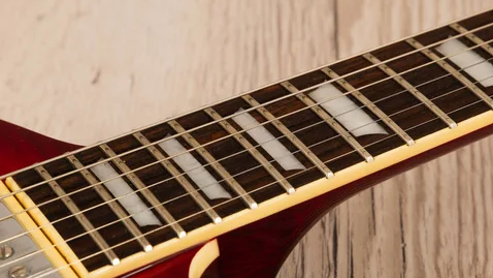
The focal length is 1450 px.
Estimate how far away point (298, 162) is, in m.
0.553
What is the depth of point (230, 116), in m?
0.575
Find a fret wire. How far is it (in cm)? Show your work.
Location: (79, 216)
Edge pixels: (37, 166), (118, 264)
Size in pixels = sqrt((118 - 37)^2 + (264 - 166)^2) = 127 px
Actual size: about 4.6 cm
Depth = focal length * actual size / size in pixels = 1450 * 4.6 / 127 = 52.5 cm
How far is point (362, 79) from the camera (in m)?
0.591
